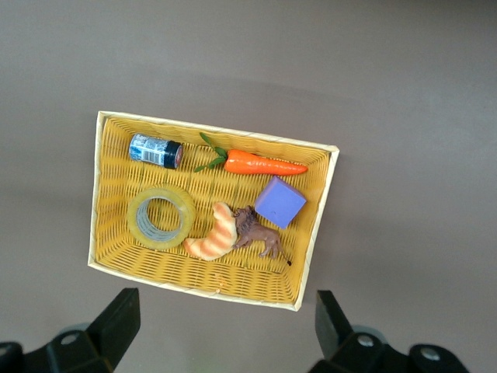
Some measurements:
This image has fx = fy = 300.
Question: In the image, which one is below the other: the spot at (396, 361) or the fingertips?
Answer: the spot at (396, 361)

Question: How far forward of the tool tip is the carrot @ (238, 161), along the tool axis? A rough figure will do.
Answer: 354 millimeters

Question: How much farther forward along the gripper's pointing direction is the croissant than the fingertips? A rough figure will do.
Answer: 369 millimeters

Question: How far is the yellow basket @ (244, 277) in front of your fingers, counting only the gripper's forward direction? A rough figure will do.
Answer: 384 millimeters

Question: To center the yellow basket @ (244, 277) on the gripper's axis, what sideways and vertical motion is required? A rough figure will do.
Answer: right by 3 millimeters, down by 154 millimeters

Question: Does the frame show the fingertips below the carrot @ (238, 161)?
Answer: yes

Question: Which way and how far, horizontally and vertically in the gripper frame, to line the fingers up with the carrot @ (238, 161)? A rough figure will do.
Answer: left by 6 millimeters, up by 64 millimeters

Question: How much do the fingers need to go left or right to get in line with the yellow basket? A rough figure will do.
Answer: right by 3 millimeters

